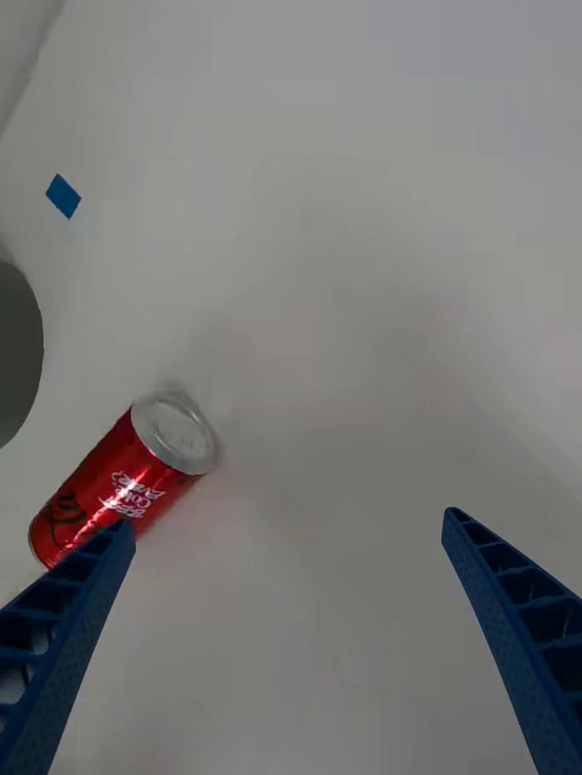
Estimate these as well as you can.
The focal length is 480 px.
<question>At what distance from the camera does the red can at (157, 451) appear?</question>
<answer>22.5 centimetres</answer>
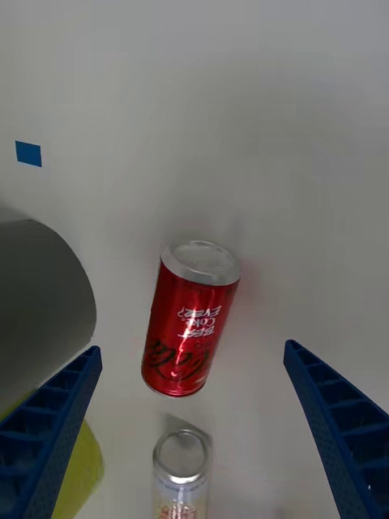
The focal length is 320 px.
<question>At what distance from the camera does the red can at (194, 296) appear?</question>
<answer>18.6 centimetres</answer>
